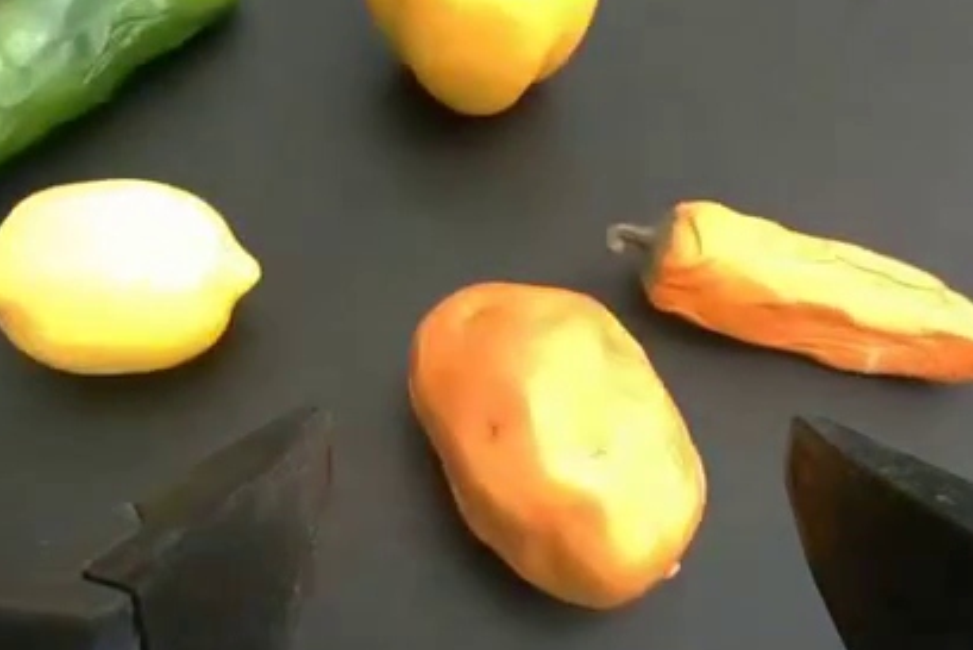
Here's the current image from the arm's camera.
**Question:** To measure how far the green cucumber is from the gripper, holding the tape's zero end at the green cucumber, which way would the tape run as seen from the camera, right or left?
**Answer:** right

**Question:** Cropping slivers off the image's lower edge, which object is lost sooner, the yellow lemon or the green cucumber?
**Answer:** the yellow lemon

